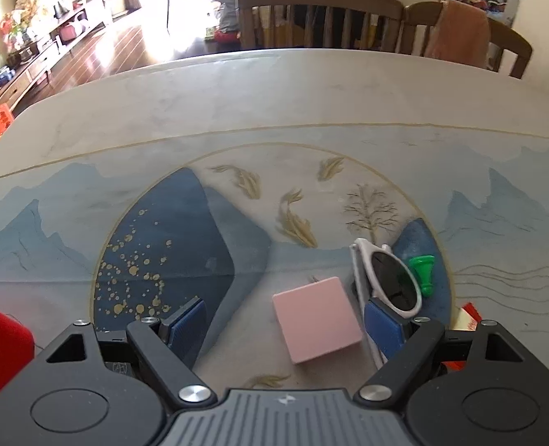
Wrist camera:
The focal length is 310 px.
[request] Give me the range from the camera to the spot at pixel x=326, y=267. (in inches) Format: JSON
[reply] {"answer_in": 7.7}
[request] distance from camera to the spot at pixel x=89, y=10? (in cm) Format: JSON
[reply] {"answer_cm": 253.1}
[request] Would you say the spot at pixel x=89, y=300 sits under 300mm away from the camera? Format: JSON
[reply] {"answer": true}
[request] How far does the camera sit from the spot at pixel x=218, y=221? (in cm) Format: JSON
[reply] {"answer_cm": 21.9}
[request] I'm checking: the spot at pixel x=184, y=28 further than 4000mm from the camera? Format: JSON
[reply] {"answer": false}
